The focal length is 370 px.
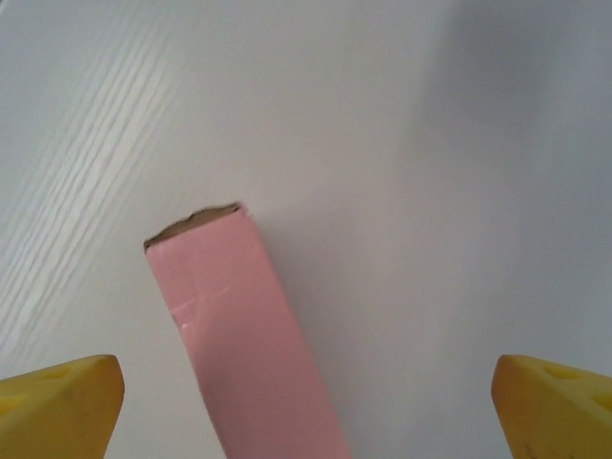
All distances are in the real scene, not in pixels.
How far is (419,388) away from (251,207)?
0.167 m

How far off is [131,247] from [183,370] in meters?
0.081

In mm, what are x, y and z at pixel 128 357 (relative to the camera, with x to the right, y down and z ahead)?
(-107, 77, 222)

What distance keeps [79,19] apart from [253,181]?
0.146 meters

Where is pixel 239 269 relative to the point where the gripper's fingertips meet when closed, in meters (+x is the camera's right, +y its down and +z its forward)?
(-0.025, -0.021, 0.039)

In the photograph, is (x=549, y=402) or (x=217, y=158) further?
(x=217, y=158)

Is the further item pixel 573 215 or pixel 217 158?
pixel 573 215

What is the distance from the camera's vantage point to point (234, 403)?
129mm

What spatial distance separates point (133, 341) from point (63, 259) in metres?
0.064

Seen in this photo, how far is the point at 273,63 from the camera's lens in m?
0.247

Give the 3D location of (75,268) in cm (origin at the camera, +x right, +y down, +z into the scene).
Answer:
(-13.9, 2.3, 22.0)

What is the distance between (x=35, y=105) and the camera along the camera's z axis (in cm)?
22.2

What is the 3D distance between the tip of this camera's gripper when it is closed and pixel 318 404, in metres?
0.051

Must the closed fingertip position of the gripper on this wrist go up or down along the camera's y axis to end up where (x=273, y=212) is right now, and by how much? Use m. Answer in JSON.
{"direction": "up", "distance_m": 0.046}

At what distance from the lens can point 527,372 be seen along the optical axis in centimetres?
8.1

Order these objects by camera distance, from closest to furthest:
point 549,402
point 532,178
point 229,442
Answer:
point 549,402 → point 229,442 → point 532,178

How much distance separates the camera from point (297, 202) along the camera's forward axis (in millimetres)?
244

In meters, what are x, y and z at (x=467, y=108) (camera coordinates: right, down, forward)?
(0.116, -0.087, 0.270)

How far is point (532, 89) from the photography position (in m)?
0.279

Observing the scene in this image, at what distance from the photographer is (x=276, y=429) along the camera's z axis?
131 millimetres

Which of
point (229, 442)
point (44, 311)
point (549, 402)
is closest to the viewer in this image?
point (549, 402)

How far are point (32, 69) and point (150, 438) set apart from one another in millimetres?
233

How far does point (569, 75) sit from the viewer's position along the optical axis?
0.937ft

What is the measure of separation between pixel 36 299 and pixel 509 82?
34.9cm

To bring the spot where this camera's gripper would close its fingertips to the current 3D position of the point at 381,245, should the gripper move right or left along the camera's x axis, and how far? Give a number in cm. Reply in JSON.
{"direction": "right", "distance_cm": 4.8}

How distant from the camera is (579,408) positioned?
0.066 metres
